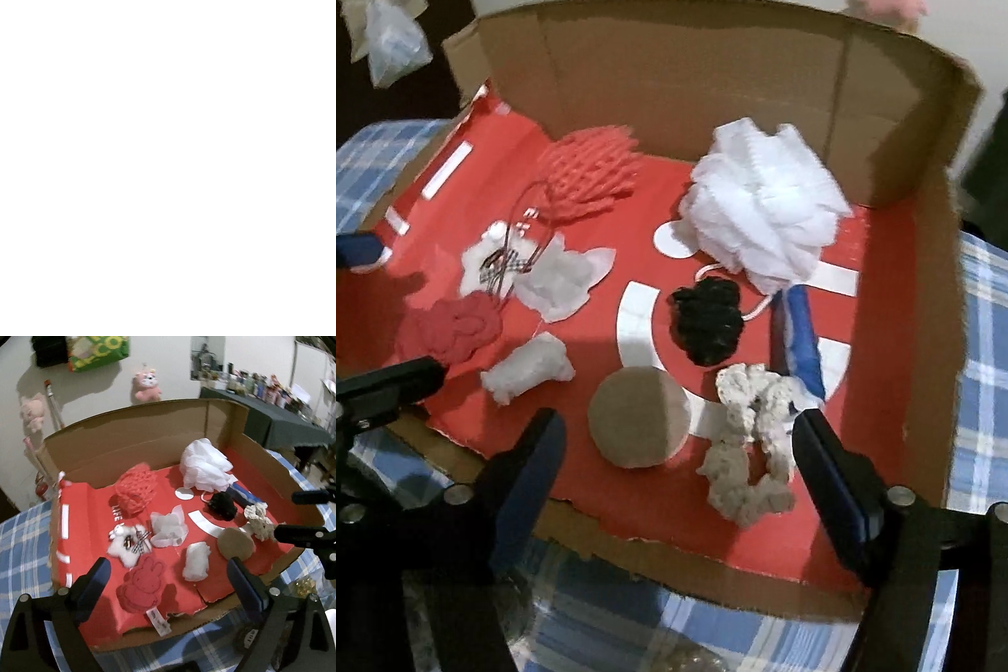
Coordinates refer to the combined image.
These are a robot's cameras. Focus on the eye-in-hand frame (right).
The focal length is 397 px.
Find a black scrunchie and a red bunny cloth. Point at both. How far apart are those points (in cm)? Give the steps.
Black scrunchie: at (706, 321), depth ~ 19.8 cm
Red bunny cloth: at (450, 327), depth ~ 20.6 cm
Gap in the image plane ~ 14.9 cm
Depth gap = 20.6 - 19.8 = 0.8 cm
Straight-line distance = sqrt(gap in the image plane**2 + depth gap**2) = sqrt(14.9**2 + 0.8**2) = 14.9 cm
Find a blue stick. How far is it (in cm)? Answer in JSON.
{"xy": [799, 340], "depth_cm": 19.6}
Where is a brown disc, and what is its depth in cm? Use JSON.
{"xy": [639, 426], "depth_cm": 19.2}
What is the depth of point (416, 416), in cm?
19.3
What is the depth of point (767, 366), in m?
0.21
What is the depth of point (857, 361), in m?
0.21
